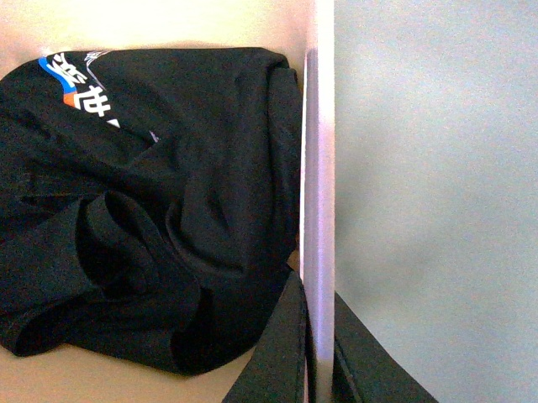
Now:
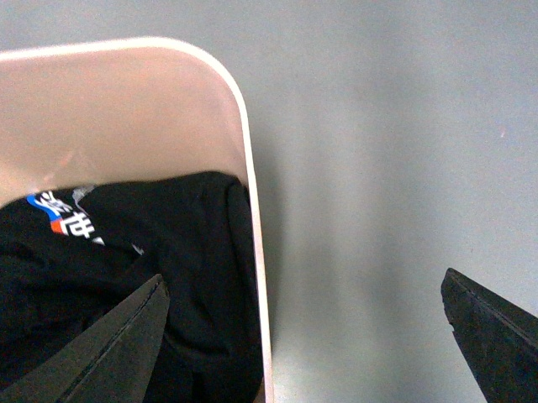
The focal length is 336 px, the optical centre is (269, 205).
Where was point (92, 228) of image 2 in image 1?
[108, 107]
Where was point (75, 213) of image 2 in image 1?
[91, 87]
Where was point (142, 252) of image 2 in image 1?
[158, 139]
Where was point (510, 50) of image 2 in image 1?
out of view
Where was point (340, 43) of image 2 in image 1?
out of view
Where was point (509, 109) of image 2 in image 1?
out of view
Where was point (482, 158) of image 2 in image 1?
out of view
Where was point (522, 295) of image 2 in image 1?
out of view
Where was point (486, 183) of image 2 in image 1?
out of view
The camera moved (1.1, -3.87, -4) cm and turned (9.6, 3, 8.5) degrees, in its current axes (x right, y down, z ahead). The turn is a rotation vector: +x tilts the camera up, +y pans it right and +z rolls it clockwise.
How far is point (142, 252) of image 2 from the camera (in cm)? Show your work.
Same point in image 1: (158, 139)
Lens distortion: small
Corrected for the turn = (158, 139) rotated by (-9.6, -3, -8.5) degrees = (135, 214)
Shift in y = 214 − 252 = -38 px
Pixels from centre = 214 − 205 = 9 px
Depth = (focal length × move down − pixels from centre × move ahead) / shift = (336 × (-3.87) − 9 × (-4)) / (-38) = (-1300.32 − (-36)) / (-38) = -1264.32 / (-38) = 33.3 cm
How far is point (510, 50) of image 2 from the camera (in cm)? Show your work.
Same point in image 1: out of view, so can't triangulate
Depth by eye ≈ 45.4 cm
